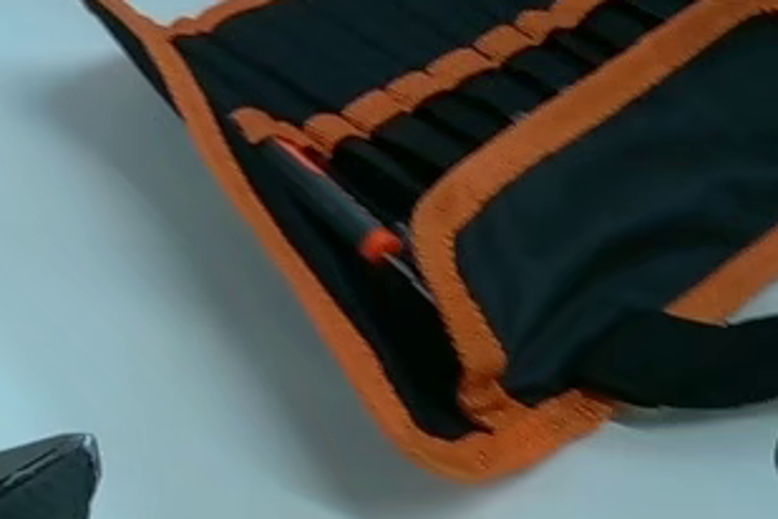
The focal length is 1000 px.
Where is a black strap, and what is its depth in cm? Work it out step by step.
Position in the image: (653, 356)
Edge pixels: (725, 325), (727, 405)
Apparent size = √((727 - 725)² + (405 - 325)²) = 80 px
Real size ≈ 1.6 cm
Distance from the camera = focal length × real size / apparent size = 1000 × 1.6 / 80 = 20.0 cm
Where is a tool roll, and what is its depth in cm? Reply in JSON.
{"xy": [592, 117], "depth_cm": 22.9}
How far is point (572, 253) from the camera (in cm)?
20.7
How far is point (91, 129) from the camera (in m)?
0.257
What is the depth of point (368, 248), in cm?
20.1
